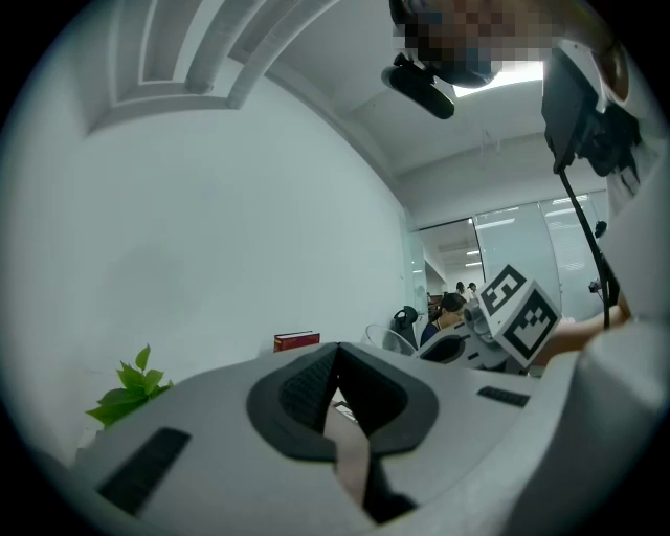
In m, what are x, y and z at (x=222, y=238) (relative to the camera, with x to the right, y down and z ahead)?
(-0.389, -0.096, 0.464)

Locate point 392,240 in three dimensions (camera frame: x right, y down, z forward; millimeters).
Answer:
(595, -283, 1642)

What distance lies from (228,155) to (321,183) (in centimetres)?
55.3

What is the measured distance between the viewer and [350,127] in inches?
75.87

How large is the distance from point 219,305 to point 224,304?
0.057 ft

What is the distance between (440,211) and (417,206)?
422 mm

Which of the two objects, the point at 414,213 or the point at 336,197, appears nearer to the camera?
the point at 336,197

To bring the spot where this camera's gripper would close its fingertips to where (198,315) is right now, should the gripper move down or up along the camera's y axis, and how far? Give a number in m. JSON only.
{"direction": "down", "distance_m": 0.095}

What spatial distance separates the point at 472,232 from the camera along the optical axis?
2383mm

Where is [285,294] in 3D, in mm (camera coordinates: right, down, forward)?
(-209, 115, 616)

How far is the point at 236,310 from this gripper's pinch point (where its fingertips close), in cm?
50.0

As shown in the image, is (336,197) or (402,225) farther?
(402,225)

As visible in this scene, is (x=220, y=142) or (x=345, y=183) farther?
(x=345, y=183)

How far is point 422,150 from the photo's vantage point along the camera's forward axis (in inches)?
91.21

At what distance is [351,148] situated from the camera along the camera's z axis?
4.571ft

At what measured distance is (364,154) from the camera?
224.8 centimetres

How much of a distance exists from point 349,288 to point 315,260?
291 mm

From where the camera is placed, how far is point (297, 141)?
81.4 centimetres

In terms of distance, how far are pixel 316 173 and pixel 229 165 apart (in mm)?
532

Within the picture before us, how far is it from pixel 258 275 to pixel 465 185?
3.231 metres

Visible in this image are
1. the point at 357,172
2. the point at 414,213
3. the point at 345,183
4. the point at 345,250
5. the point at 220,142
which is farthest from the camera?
the point at 414,213

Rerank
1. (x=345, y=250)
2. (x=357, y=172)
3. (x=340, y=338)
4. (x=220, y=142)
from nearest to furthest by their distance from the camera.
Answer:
(x=220, y=142), (x=340, y=338), (x=345, y=250), (x=357, y=172)

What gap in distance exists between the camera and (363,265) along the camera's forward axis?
110.4cm

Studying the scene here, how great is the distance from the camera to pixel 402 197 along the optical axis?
2753 millimetres

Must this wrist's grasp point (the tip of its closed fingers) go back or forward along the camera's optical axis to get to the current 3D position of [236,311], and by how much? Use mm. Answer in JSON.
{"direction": "forward", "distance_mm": 352}

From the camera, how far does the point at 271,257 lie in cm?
59.8

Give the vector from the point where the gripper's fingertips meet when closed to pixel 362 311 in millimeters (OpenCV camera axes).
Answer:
(160, 241, 889)
